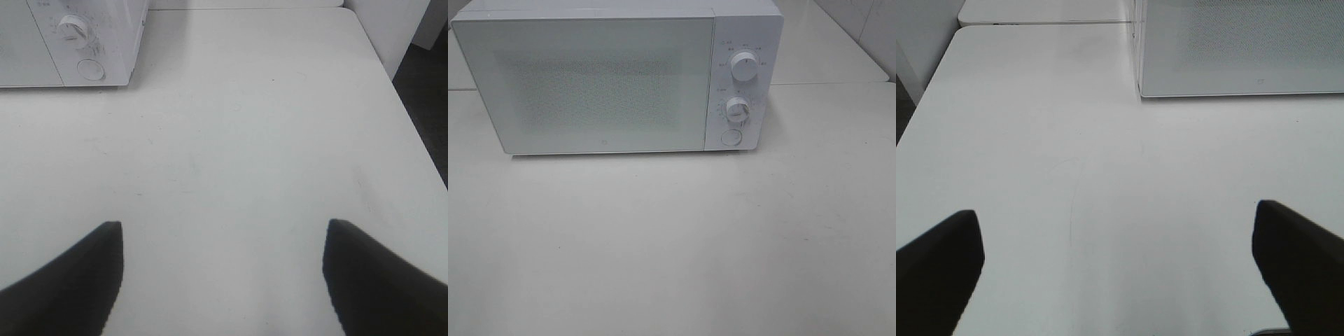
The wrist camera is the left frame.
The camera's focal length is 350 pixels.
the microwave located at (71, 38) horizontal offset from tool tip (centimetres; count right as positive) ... -18.1
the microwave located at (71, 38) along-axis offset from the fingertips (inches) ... 14.3
